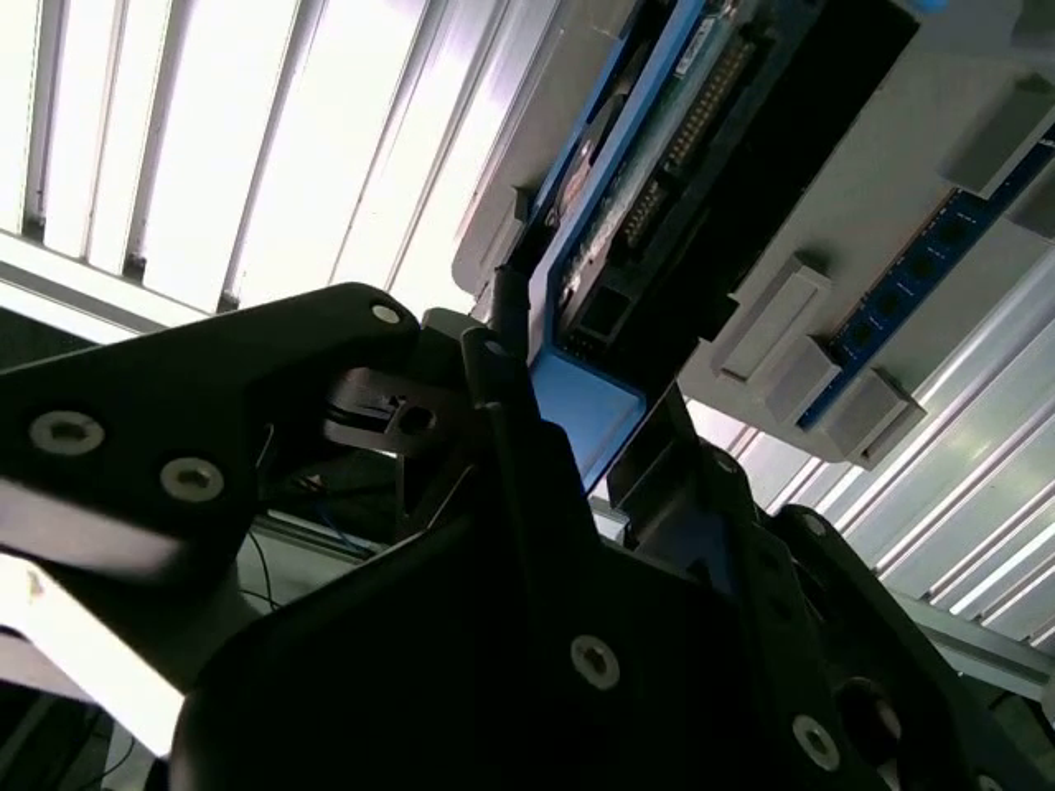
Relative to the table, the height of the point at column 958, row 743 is 21.0 centimetres.
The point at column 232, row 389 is 18.9 centimetres above the table.
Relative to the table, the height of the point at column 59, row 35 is 0.0 centimetres.
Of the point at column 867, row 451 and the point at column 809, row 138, the point at column 809, row 138 is higher.
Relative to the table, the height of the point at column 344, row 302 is 16.0 centimetres.
